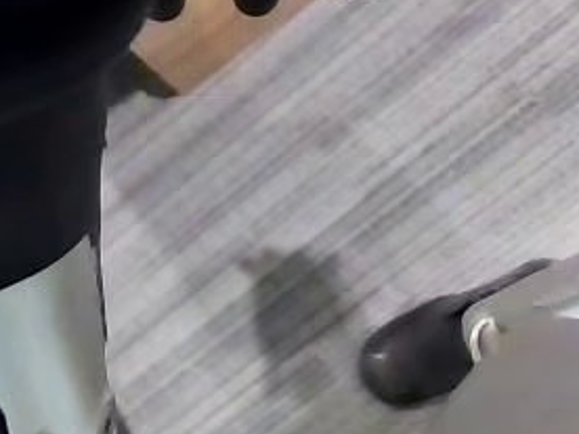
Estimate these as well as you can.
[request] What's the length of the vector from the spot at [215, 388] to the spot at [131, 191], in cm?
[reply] 22.1 cm.
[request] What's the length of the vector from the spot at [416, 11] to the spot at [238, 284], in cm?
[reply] 32.1 cm.
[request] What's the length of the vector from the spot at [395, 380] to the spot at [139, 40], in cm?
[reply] 37.4 cm.
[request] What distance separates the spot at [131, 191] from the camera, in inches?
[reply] 27.0 in.
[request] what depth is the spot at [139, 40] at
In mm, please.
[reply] 551 mm.
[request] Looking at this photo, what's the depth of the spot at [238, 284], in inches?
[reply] 25.6 in.
